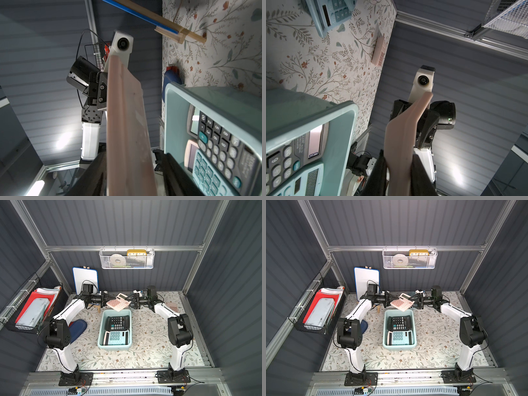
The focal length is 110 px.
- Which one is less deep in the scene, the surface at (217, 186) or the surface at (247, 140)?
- The surface at (247, 140).
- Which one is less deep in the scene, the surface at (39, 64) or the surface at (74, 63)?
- The surface at (74, 63).
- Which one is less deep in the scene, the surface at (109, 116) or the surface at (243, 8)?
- The surface at (109, 116).
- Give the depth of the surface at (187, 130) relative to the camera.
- 288mm.
